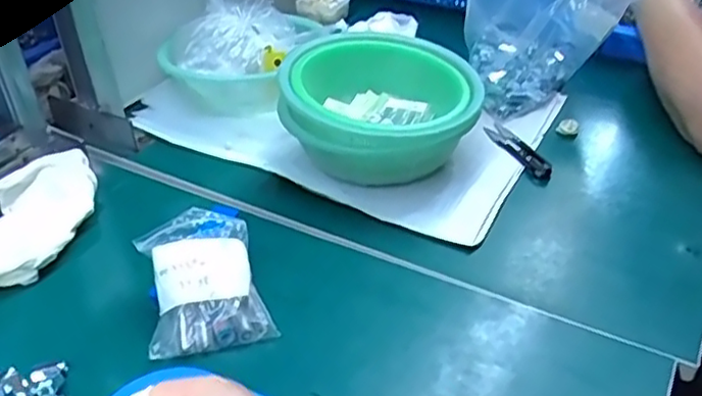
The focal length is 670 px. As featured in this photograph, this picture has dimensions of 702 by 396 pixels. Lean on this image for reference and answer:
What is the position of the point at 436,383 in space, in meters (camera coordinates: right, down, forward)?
(0.057, 0.125, 0.449)

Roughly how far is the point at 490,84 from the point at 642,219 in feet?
0.76

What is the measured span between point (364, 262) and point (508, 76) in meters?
0.32

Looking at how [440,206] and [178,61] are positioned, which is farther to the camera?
[178,61]

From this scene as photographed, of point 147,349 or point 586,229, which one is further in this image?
point 586,229

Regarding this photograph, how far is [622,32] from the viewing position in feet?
2.43

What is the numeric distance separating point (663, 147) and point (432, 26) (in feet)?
1.34

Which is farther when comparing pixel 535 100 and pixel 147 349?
pixel 535 100

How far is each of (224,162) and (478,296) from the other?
29.5 centimetres

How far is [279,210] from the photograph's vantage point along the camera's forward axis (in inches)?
23.78

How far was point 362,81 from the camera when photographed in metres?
0.69

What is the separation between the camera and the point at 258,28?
0.74 m

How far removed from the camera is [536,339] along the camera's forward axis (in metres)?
0.47

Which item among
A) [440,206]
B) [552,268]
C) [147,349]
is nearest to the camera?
[147,349]

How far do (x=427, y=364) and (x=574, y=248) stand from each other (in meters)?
0.18

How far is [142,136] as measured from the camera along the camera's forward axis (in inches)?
27.56

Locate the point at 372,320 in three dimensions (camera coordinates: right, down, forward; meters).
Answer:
(0.016, 0.091, 0.491)

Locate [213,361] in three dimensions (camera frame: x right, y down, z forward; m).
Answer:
(-0.096, 0.115, 0.468)

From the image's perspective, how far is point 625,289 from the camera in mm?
507

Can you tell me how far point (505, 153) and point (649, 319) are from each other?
0.23 m

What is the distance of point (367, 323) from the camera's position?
1.607 feet

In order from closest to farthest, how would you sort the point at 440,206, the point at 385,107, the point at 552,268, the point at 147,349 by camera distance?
the point at 147,349, the point at 552,268, the point at 440,206, the point at 385,107

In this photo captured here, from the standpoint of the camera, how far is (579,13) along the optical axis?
0.68 meters
